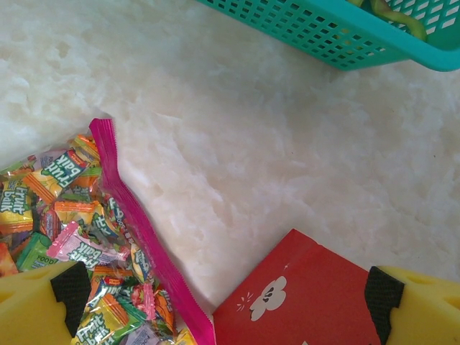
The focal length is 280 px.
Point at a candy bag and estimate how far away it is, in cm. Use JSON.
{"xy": [16, 219], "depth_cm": 19.5}
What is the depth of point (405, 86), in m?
0.304
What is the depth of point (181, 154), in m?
0.257
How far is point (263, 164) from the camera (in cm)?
27.0
